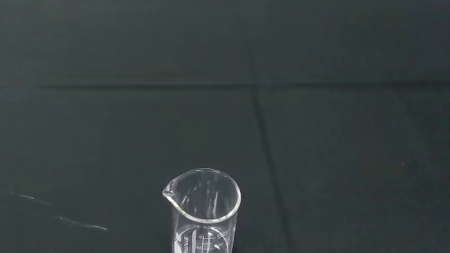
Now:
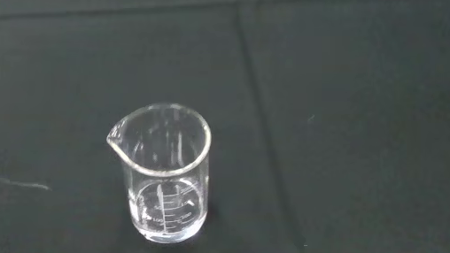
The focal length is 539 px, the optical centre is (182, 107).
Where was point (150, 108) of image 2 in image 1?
[197, 170]
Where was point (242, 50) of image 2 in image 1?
[259, 125]
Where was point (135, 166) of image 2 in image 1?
[184, 213]
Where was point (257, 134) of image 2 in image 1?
[271, 195]
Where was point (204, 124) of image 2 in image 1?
[236, 186]
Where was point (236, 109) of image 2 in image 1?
[255, 173]
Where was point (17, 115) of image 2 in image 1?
[79, 169]
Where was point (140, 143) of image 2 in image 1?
[187, 197]
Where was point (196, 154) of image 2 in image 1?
[228, 208]
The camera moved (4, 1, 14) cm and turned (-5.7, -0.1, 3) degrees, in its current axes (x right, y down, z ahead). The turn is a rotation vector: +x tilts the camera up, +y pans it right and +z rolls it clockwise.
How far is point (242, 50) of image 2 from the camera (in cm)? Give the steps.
Same point in image 1: (259, 125)
Lens distortion: small
With the camera's turn undone = (259, 125) rotated by (5.7, 0.1, -3) degrees = (260, 67)
Disparity in x = 260 - 242 = 18 px
Pixels from centre = 260 - 182 = 78 px
Depth = (focal length * move right - pixels from centre * move ahead) / disparity = (539 * 4 - 78 * 14) / 18 = (2156 - 1092) / 18 = 1064 / 18 = 59.1 cm
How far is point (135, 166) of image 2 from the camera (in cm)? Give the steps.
Same point in image 1: (184, 213)
Lens distortion: small
With the camera's turn undone = (184, 213) rotated by (5.7, 0.1, -3) degrees = (189, 158)
Disparity in x = 189 - 135 = 54 px
Pixels from centre = 189 - 182 = 7 px
Depth = (focal length * move right - pixels from centre * move ahead) / disparity = (539 * 4 - 7 * 14) / 54 = (2156 - 98) / 54 = 2058 / 54 = 38.1 cm
